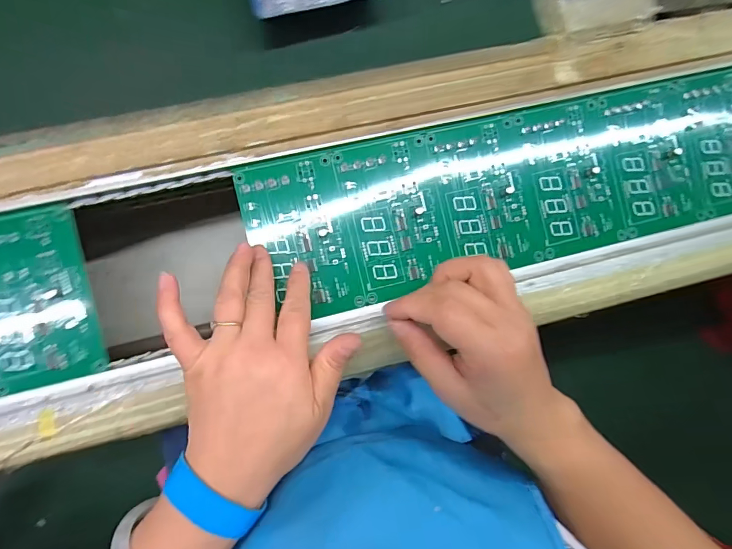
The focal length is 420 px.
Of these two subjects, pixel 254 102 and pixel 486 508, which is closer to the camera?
pixel 486 508

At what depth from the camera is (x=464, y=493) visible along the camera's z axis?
26.3cm

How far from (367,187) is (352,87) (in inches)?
2.90

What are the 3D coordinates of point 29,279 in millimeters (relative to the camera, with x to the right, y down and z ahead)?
(-236, 4, 286)

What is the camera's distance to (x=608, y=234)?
1.169ft

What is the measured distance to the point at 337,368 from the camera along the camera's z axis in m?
0.257

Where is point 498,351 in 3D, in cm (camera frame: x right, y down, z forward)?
(7.3, 4.3, 23.0)

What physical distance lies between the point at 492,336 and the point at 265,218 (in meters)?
0.183

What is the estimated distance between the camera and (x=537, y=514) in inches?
9.71

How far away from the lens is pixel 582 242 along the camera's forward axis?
0.351 m

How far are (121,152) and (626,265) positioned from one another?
394 mm

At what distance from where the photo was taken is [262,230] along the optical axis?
0.311m

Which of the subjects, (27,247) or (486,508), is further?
(27,247)

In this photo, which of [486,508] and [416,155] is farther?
[416,155]

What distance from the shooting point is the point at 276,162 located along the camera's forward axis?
316 mm

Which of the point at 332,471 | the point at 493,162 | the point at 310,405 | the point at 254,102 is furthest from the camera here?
the point at 493,162

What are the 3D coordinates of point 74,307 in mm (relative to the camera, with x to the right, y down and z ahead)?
(-208, 24, 291)

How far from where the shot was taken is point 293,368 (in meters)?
0.247

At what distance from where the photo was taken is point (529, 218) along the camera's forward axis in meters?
0.345

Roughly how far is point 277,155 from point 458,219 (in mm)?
148

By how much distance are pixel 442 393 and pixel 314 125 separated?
21.4 centimetres

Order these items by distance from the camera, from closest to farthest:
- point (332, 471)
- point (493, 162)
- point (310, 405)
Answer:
1. point (310, 405)
2. point (332, 471)
3. point (493, 162)

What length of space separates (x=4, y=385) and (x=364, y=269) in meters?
0.266
